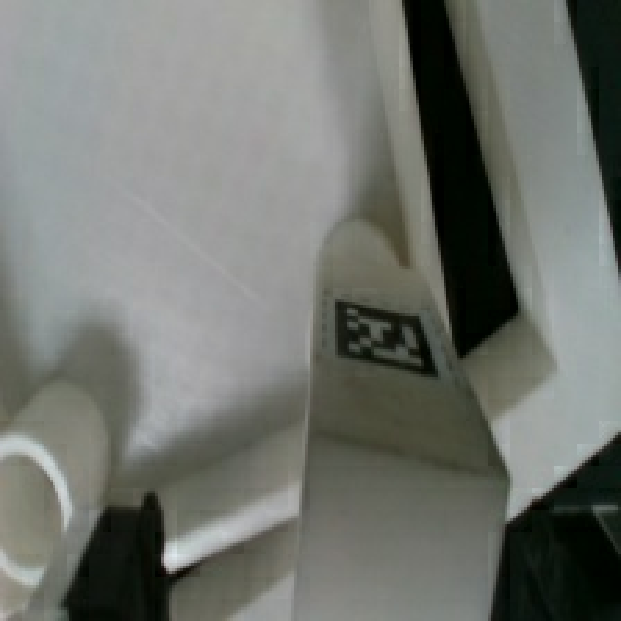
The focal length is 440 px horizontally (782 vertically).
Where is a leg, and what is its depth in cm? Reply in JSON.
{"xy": [395, 417], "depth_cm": 7.5}
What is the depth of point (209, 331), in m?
0.156
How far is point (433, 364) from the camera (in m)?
0.091
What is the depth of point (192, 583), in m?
0.167
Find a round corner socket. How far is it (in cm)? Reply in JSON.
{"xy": [34, 478], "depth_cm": 15.9}
